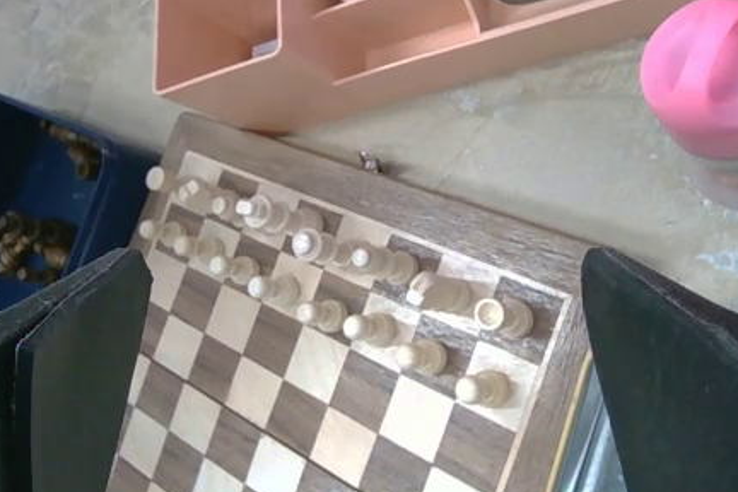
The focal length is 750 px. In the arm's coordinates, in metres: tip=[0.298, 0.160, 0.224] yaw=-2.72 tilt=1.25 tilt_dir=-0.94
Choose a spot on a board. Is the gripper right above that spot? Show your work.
Board: pixel (313, 472)
Spot straight below the gripper: (630, 341)
Offset right in the picture ≈ -0.149 m
Offset up in the picture ≈ -0.057 m
Picture right, in the arm's axes = (cos(yaw), sin(yaw)) = (cos(-2.72), sin(-2.72)) = (-0.912, -0.409)
Picture up, in the arm's axes = (-sin(yaw), cos(yaw)) = (0.409, -0.912)
Move = offset right × picture right + offset up × picture up = -0.149 × (-0.912, -0.409) + (-0.057) × (0.409, -0.912) = (0.113, 0.113) m
Target = tip + move = (0.298, 0.160) + (0.113, 0.113) = (0.411, 0.273) m
Length of the move = √(0.113² + 0.113²) = 0.160 m
Lined up (within 0.02 m)? 0.160 ≥ 0.02, so no
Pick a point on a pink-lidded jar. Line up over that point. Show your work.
Pink-lidded jar: pixel (721, 81)
Spot straight below the gripper: (630, 341)
Offset right in the picture ≈ 0.063 m
Offset up in the picture ≈ 0.056 m
Picture right, in the arm's axes = (cos(yaw), sin(yaw)) = (cos(-2.72), sin(-2.72)) = (-0.912, -0.409)
Picture up, in the arm's axes = (-sin(yaw), cos(yaw)) = (0.409, -0.912)
Move = offset right × picture right + offset up × picture up = 0.063 × (-0.912, -0.409) + 0.056 × (0.409, -0.912) = (-0.035, -0.077) m
Target = tip + move = (0.298, 0.160) + (-0.035, -0.077) = (0.263, 0.083) m
Length of the move = √((-0.035)² + (-0.077)²) = 0.085 m
Lined up already (within 0.02 m)? 0.085 ≥ 0.02, so no
